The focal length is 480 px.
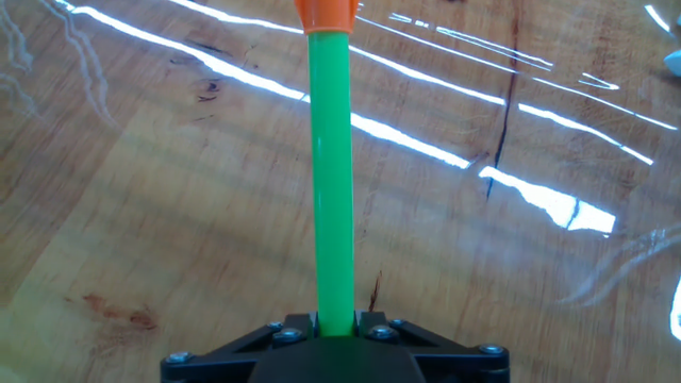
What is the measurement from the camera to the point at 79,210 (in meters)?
0.334

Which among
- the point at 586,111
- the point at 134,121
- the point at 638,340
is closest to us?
the point at 638,340

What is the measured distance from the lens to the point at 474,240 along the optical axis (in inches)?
13.65

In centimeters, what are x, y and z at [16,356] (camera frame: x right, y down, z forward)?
(-20.0, 10.4, 29.4)

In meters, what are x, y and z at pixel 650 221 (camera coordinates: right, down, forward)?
(0.231, 0.026, 0.363)

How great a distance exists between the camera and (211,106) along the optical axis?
0.375 meters

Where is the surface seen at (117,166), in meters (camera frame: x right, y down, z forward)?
(-0.163, -0.015, 0.349)

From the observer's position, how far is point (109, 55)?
386 millimetres

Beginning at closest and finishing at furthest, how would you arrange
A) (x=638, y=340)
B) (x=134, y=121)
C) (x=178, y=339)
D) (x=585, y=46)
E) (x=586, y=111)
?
1. (x=178, y=339)
2. (x=638, y=340)
3. (x=134, y=121)
4. (x=586, y=111)
5. (x=585, y=46)

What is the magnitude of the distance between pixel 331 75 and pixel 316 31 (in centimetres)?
1.3

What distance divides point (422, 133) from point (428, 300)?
131 millimetres

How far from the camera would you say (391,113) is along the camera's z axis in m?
0.385

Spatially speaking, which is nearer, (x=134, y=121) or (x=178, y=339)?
(x=178, y=339)

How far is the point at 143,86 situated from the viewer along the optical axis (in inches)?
14.85

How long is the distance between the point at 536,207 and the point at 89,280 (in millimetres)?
317

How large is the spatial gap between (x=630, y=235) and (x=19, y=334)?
1.381ft

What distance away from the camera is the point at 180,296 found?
1.036 ft

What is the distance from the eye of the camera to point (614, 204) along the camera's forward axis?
1.202 feet

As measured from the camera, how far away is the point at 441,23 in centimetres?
42.5

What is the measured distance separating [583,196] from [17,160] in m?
0.417

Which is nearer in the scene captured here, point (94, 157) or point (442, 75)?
point (94, 157)

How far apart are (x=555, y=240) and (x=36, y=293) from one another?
355 millimetres

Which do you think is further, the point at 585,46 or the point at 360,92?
the point at 585,46
